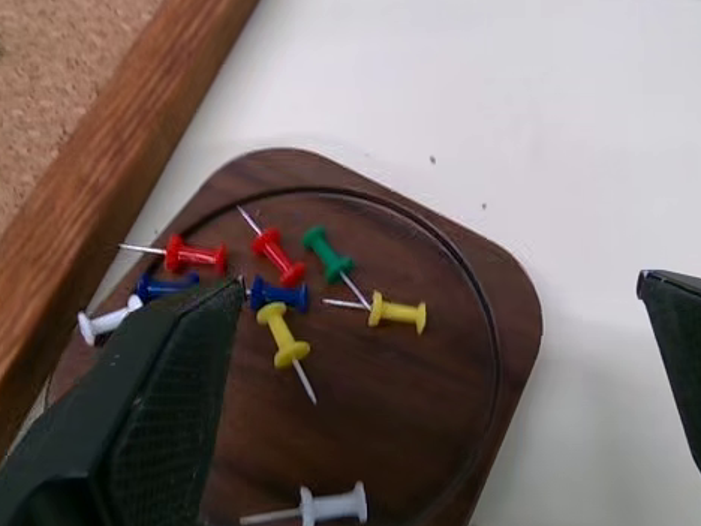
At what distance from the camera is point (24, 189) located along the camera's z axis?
14.2 centimetres

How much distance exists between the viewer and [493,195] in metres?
0.167

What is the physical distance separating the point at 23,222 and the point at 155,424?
0.296 ft

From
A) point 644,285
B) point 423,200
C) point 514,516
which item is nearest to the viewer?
point 644,285

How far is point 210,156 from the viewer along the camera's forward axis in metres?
0.165

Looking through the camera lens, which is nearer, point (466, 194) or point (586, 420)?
point (586, 420)

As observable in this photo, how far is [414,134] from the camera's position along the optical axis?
175 millimetres

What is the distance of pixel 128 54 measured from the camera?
16.1cm

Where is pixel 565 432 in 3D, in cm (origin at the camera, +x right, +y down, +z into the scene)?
(5.0, 3.9, 13.5)

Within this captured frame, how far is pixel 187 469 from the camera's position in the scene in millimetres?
77

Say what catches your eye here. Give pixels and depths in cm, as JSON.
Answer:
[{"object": "tray", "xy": [474, 399], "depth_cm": 12.8}]

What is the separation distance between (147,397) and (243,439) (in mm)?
62

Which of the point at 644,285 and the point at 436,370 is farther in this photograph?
the point at 436,370

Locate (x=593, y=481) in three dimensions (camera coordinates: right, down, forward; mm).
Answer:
(54, 49, 129)

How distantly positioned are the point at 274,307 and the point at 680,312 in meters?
0.082

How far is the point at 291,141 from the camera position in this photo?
0.170 m

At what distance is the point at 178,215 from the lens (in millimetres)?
143

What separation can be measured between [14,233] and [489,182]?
122mm
